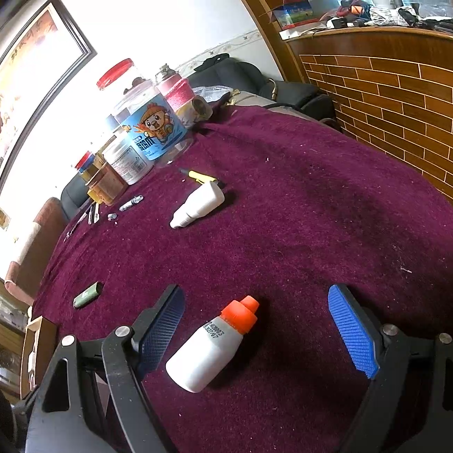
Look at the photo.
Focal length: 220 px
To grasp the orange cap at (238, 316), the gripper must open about 2 centimeters.
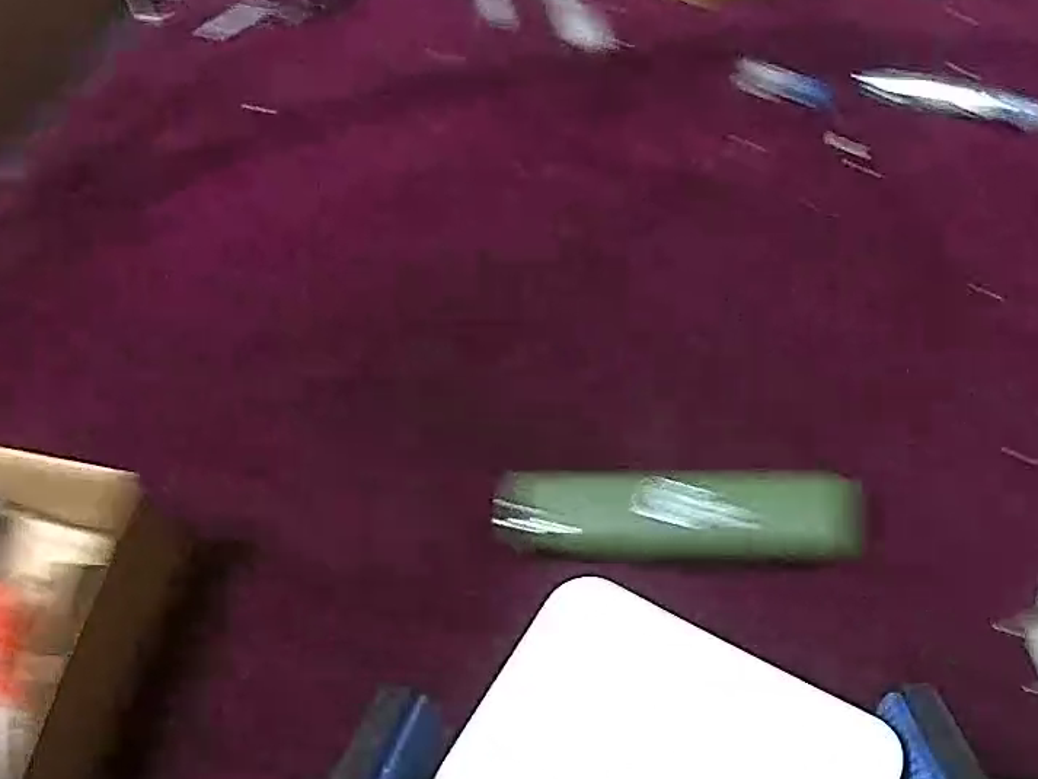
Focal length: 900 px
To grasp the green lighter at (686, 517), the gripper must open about 2 centimeters.
